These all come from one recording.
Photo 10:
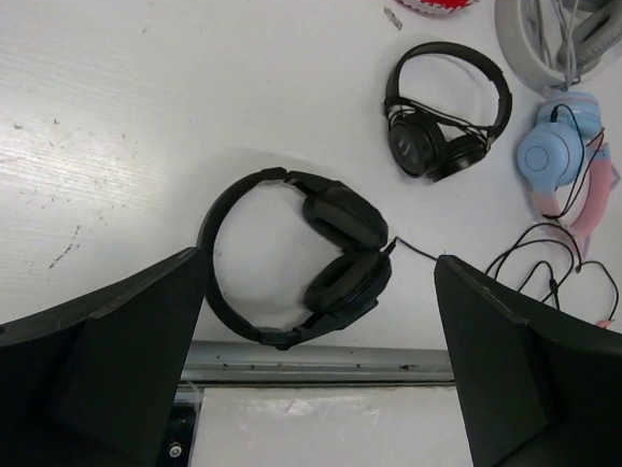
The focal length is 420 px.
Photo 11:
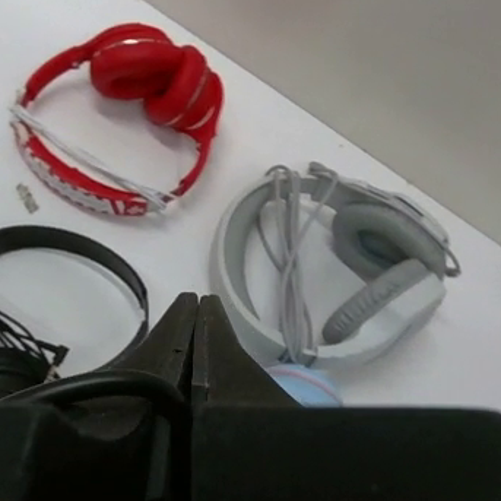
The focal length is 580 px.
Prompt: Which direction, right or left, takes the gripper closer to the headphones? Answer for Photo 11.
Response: Left.

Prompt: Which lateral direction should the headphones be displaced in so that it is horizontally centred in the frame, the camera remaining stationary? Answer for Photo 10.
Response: Left.

